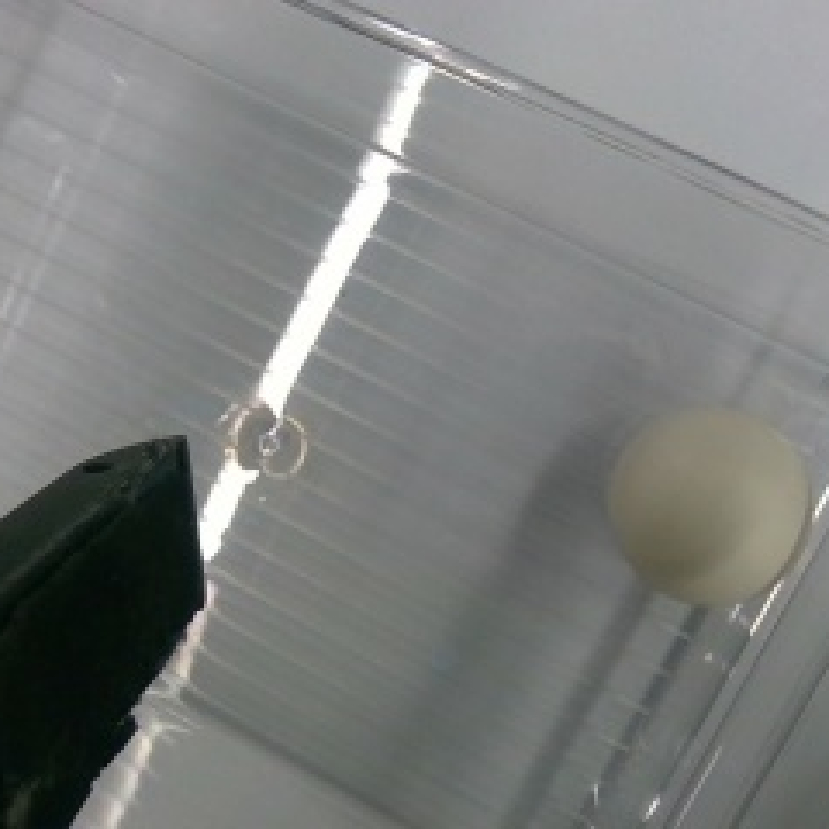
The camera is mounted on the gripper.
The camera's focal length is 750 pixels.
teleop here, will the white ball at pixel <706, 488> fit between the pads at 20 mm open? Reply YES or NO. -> NO
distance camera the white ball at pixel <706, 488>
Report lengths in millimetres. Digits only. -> 171
